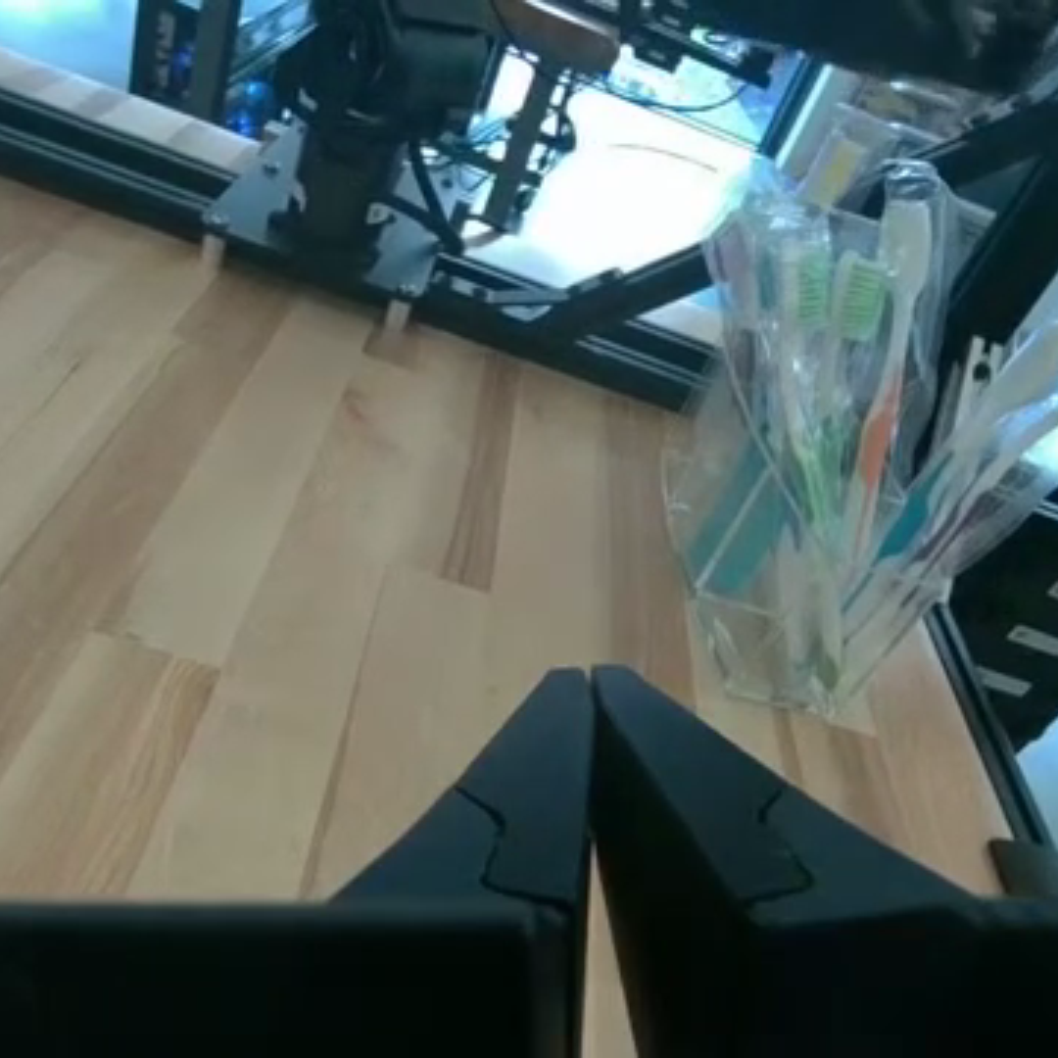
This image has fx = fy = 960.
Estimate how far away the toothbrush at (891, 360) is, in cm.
33.8
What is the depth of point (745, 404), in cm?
41.1
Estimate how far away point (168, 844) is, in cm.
26.5
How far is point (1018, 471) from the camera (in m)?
0.331
